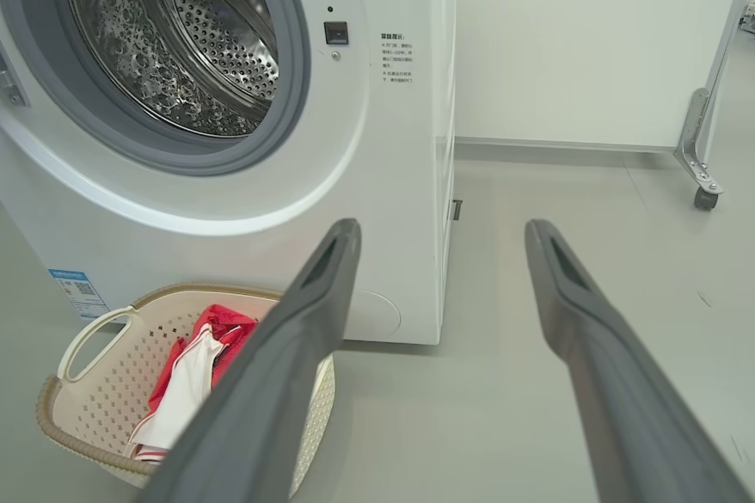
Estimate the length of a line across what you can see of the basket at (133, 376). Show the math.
True span ≈ 22.6 cm
Edge pixels: (77, 454), (201, 285)
Apparent span = √((201 - 77)² + (454 - 285)²) = 210 px
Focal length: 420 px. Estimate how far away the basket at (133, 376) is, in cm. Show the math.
Depth = focal length × true span / apparent span = 420 × 22.6 / 210 = 45.2 cm
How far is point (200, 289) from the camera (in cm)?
56.7
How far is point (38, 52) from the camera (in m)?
0.444
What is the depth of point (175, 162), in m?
0.496
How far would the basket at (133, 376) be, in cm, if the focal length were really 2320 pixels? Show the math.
Depth = focal length × true span / apparent span = 2320 × 22.6 / 210 = 249.7 cm
